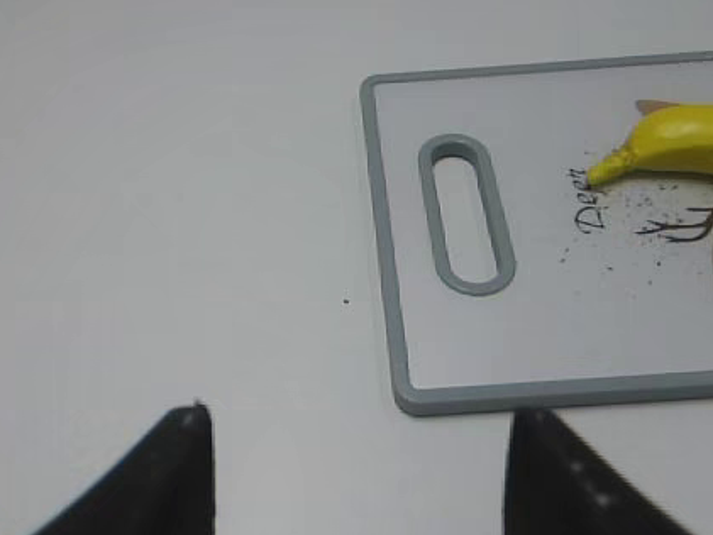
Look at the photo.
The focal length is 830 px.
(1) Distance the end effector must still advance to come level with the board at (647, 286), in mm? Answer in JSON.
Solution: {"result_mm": 272}
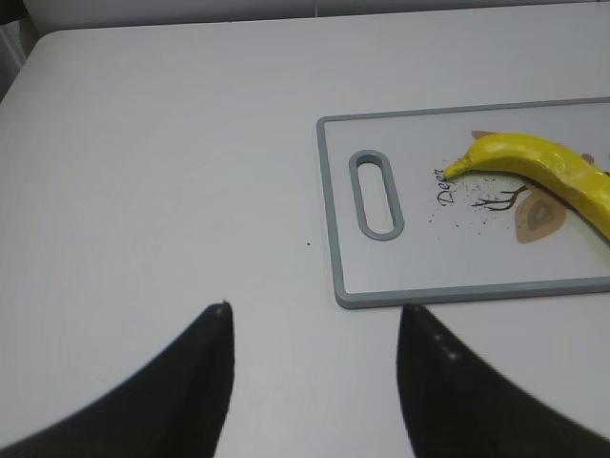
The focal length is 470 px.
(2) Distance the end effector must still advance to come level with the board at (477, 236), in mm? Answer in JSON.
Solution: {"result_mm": 272}
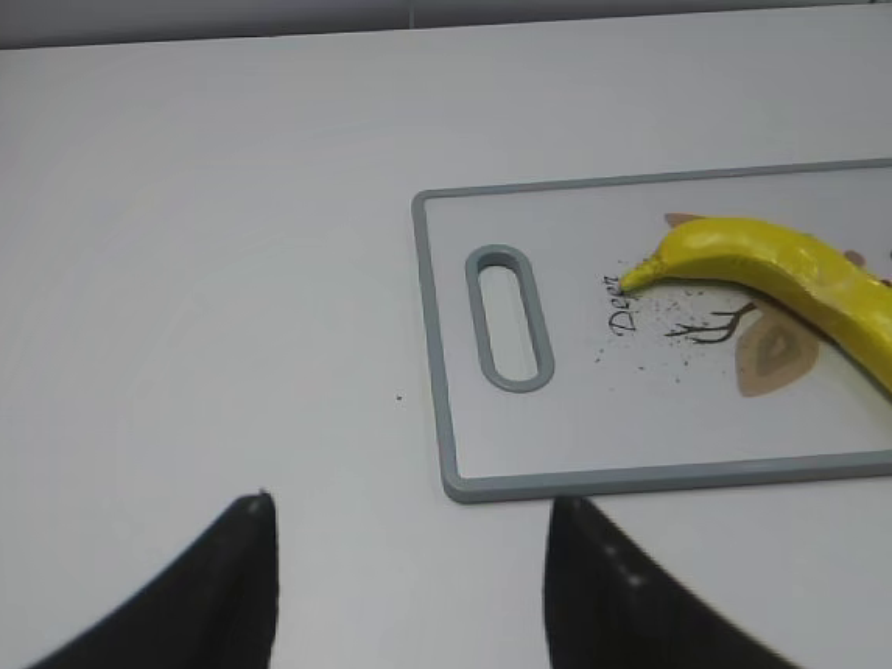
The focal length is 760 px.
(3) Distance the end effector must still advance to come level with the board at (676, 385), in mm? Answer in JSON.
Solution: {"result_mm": 273}
